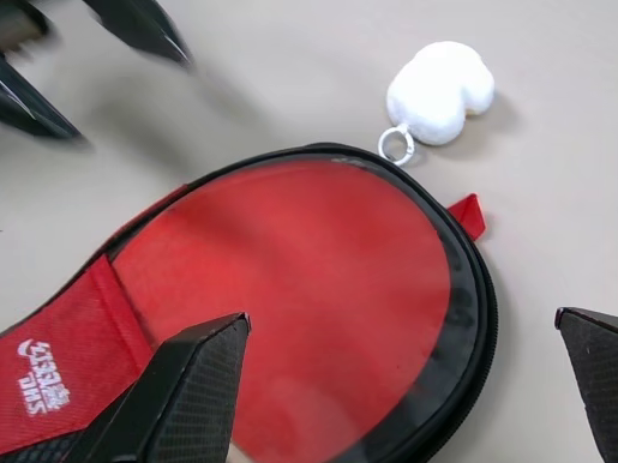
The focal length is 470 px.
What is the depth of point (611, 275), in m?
0.232
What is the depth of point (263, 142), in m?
0.282
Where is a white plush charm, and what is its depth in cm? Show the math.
Location: (447, 84)
Edge pixels: (378, 147), (480, 56)
Apparent size = sqrt((480 - 378)^2 + (147 - 56)^2) = 137 px
Physical size ≈ 7.7 cm
Distance from the camera = focal length * physical size / apparent size = 470 * 7.7 / 137 = 26.4 cm
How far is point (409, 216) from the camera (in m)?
0.220
